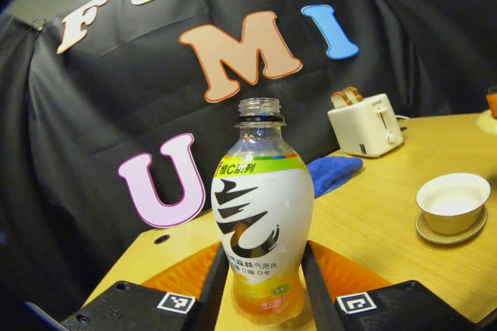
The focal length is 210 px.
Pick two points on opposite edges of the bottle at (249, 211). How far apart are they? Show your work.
True size ≈ 5.2 cm
Opposite edges: (212, 211), (312, 211)
Size in pixels = 312 − 212 = 100 px
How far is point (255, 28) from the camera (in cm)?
60.3
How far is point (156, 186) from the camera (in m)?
0.601
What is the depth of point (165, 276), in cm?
8.6
